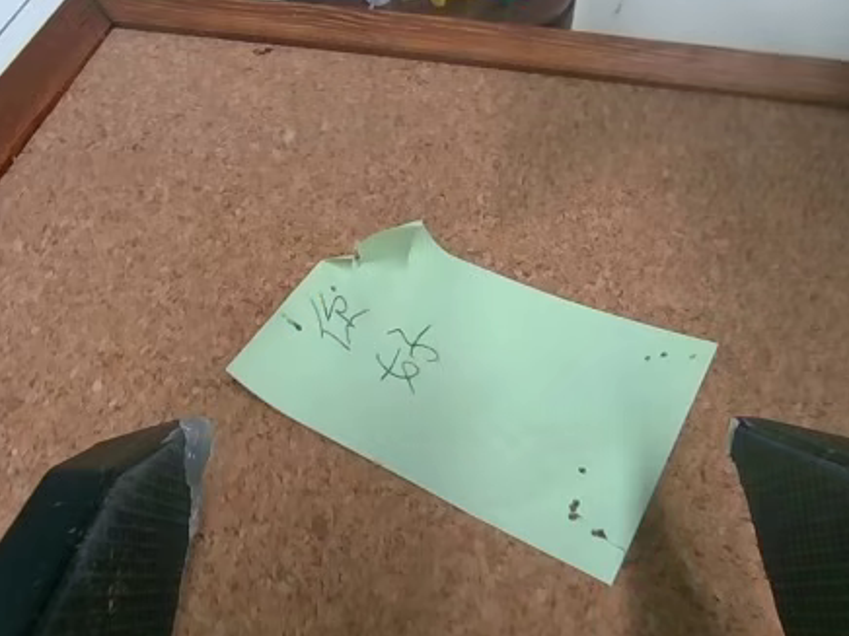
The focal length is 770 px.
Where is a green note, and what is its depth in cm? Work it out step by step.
Position in the image: (518, 401)
Edge pixels: (289, 297), (662, 464)
Span in the image = √((662 - 289)² + (464 - 297)²) = 409 px
True span ≈ 7.6 cm
Depth = focal length · true span / span in the image = 770 · 7.6 / 409 = 14.3 cm
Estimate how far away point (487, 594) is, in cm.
11.7
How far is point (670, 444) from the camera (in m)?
0.131
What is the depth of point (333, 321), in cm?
14.7
